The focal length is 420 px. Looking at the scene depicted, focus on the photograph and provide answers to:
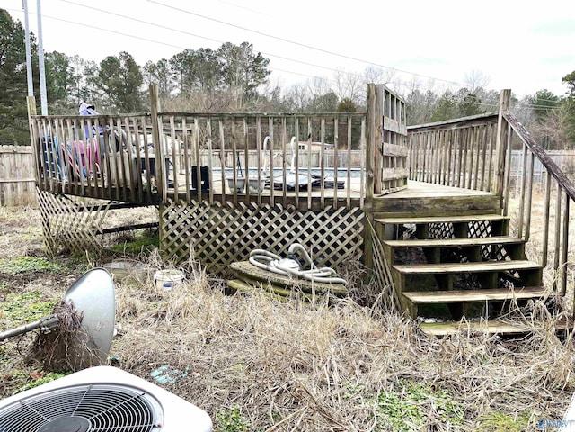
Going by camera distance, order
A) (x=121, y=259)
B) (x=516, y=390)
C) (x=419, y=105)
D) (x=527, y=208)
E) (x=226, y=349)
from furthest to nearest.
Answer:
(x=419, y=105) → (x=121, y=259) → (x=527, y=208) → (x=226, y=349) → (x=516, y=390)

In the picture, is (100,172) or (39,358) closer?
(39,358)

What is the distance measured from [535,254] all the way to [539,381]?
339cm

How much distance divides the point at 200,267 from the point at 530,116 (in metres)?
36.4

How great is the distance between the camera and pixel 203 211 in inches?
200

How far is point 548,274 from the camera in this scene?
4.68 metres

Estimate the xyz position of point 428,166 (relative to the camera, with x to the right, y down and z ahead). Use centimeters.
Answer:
(262, -93, 779)

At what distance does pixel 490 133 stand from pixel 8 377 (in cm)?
511

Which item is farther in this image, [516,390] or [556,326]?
[556,326]

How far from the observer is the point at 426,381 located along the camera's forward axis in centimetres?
267

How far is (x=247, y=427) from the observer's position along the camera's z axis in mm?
2258

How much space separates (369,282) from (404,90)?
3094 centimetres

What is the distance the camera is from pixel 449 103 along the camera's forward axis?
28266 millimetres

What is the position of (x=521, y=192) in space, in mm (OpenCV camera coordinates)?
(2288, -233, 4082)

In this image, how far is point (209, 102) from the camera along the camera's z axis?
809 inches

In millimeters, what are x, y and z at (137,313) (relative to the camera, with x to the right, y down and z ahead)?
(-1415, 917, 3928)

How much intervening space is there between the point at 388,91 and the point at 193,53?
24.4 meters

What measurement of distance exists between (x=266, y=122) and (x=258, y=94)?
21462mm

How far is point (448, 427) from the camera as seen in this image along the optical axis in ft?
7.29

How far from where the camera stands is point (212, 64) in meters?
25.0

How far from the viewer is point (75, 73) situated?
28.1m

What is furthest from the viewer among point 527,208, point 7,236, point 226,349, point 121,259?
point 7,236

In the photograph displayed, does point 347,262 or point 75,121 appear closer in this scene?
point 347,262
